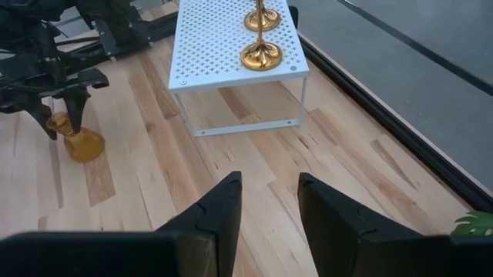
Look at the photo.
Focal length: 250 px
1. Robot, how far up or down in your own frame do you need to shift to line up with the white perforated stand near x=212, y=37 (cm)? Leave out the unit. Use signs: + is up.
7
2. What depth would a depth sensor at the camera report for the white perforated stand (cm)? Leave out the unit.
45
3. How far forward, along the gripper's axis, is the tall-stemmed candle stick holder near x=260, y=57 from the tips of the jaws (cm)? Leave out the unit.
31
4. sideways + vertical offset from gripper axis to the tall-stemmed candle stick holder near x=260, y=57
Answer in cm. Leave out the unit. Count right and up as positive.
(1, 4)
